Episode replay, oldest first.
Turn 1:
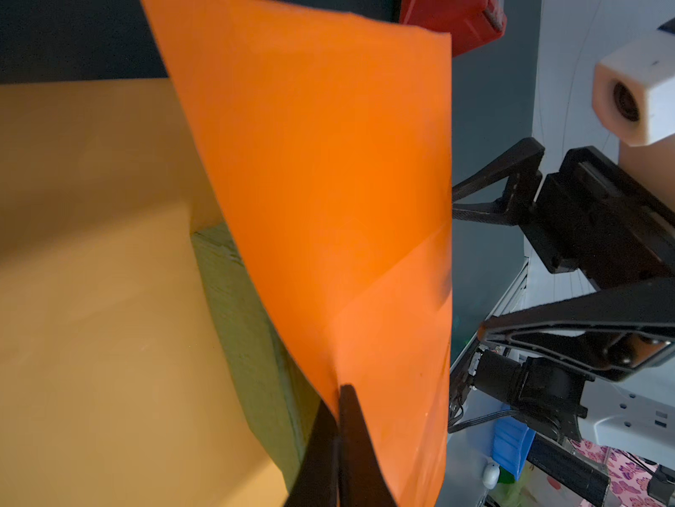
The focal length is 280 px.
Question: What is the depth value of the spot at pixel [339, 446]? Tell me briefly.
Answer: Looks like 70 mm.

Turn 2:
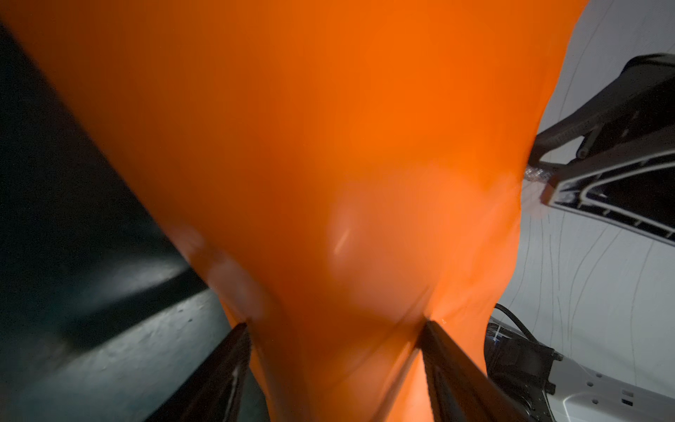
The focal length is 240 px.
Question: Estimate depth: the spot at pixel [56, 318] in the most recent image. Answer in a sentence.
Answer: The spot at pixel [56, 318] in the most recent image sits about 72 mm away.

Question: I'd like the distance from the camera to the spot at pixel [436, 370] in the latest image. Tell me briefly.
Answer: Depth: 81 mm.

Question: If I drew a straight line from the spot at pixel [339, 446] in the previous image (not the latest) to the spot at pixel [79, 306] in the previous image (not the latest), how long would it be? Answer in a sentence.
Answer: I'd say 118 mm.

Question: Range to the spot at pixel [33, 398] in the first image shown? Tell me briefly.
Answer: 112 mm or so.

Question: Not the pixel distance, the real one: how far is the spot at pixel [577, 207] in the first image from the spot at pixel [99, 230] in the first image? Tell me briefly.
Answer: Best guess: 257 mm.

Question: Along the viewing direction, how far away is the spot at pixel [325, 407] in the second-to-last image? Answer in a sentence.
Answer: It's about 83 mm away.

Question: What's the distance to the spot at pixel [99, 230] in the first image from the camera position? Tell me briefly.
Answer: Close to 116 mm.

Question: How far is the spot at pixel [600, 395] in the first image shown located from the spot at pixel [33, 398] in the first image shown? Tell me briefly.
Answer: Roughly 543 mm.

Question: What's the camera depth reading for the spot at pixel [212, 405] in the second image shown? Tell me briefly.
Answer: 68 mm, roughly.

